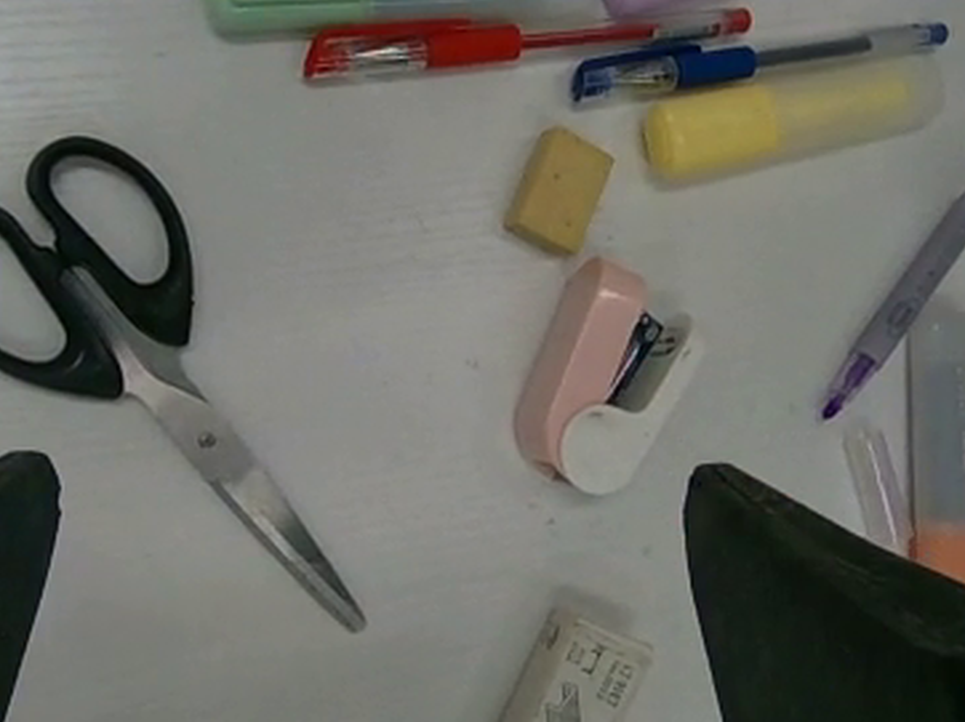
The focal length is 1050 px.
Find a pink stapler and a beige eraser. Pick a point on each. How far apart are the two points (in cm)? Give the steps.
Pink stapler: at (601, 371), depth ≈ 29.8 cm
Beige eraser: at (561, 190), depth ≈ 30.6 cm
Gap across the image ≈ 5.4 cm
Depth gap = 30.6 - 29.8 = 0.8 cm
Total distance = sqrt(gap across the image^2 + depth gap^2) = sqrt(5.4^2 + 0.8^2) = 5.5 cm
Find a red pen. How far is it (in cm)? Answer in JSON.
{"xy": [494, 43], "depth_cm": 30.2}
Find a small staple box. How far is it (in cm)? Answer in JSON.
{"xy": [569, 704], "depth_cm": 30.5}
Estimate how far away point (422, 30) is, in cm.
29.6
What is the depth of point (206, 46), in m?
0.285
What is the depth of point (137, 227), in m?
0.278
